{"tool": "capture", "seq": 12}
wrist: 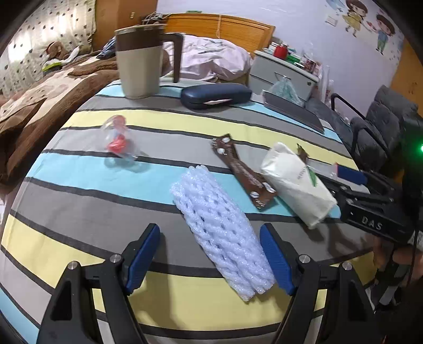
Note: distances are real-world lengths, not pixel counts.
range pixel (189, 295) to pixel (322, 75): 128.6 cm.
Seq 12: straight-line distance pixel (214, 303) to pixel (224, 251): 4.1 cm.
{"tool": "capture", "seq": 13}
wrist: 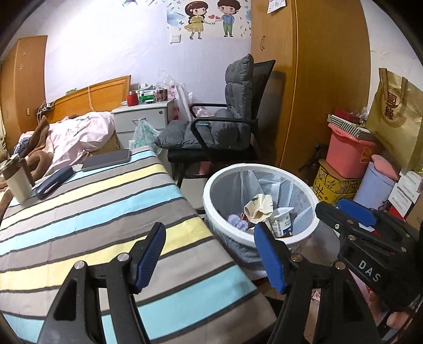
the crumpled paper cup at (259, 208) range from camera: 36.6 cm.
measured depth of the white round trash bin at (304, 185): 32.7 cm.
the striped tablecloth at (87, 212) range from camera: 24.9 cm.
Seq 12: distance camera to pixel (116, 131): 14.8 cm.
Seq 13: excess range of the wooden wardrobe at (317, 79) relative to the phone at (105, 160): 8.4 cm.
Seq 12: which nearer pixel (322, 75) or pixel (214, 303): Pixel (214, 303).
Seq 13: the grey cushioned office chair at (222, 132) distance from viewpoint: 66.7 cm.
